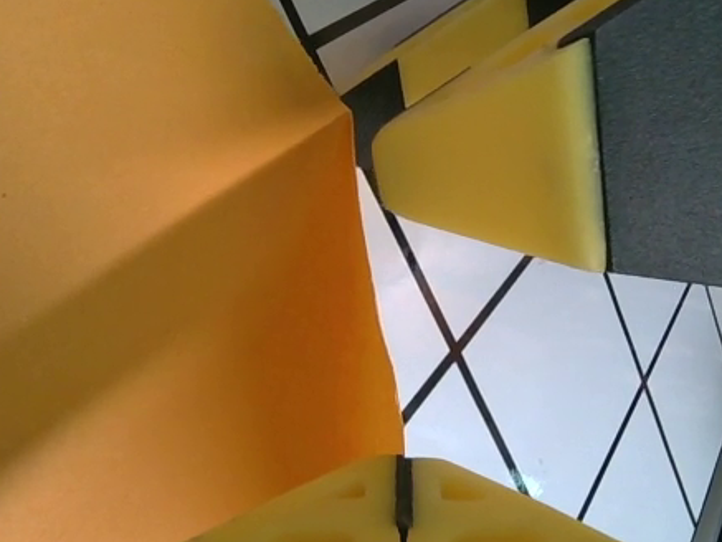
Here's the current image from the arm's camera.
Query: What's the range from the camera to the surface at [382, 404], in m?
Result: 0.168 m
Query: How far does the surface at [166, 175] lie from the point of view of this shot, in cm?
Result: 13.6 cm
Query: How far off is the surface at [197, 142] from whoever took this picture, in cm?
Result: 14.1 cm
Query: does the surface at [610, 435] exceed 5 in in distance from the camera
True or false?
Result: True
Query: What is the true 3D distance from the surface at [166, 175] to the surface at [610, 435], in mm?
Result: 219 mm
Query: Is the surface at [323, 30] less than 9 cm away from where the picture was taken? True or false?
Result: False
